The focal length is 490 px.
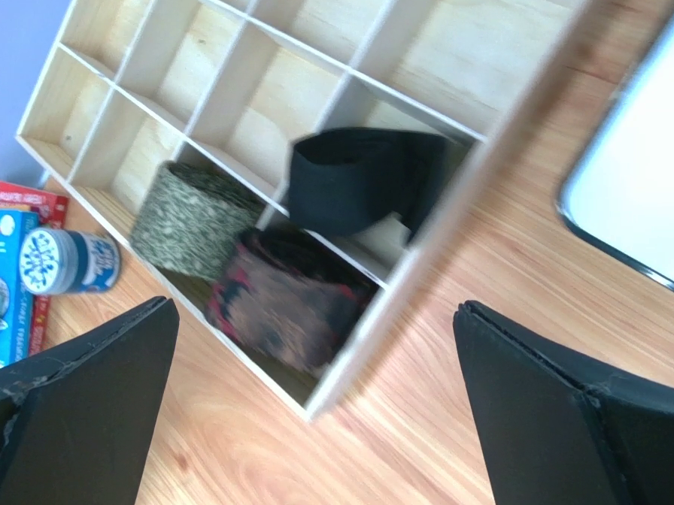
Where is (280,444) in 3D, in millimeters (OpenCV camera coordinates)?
(-48, 162, 406)

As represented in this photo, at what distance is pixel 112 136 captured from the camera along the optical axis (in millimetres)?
473

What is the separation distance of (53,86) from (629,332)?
0.579 meters

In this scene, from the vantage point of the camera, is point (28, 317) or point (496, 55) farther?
point (28, 317)

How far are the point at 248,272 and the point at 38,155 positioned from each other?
1.134 feet

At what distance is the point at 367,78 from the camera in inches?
13.25

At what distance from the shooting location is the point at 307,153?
0.324 m

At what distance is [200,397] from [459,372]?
9.43 inches

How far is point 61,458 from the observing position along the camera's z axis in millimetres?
83

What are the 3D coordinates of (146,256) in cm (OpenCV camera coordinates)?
(-14.4, 0.3, 35.9)

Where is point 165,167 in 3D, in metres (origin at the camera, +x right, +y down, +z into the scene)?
(-0.133, -0.066, 0.368)

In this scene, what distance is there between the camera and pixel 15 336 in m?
0.504

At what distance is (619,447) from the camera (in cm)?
6.9

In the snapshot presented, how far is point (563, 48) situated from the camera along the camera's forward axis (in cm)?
30.9

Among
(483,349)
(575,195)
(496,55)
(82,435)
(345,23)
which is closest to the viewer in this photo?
(82,435)

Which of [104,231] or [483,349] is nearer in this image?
[483,349]

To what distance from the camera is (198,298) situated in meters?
0.404

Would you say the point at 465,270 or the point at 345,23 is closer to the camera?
the point at 465,270

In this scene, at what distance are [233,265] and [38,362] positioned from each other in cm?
22.9

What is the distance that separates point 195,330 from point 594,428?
0.417 m

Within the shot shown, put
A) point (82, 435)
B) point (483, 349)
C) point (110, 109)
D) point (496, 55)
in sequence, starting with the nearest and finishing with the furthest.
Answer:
point (82, 435) → point (483, 349) → point (496, 55) → point (110, 109)

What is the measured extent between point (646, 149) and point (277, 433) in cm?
33.3

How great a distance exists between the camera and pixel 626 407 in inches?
2.68
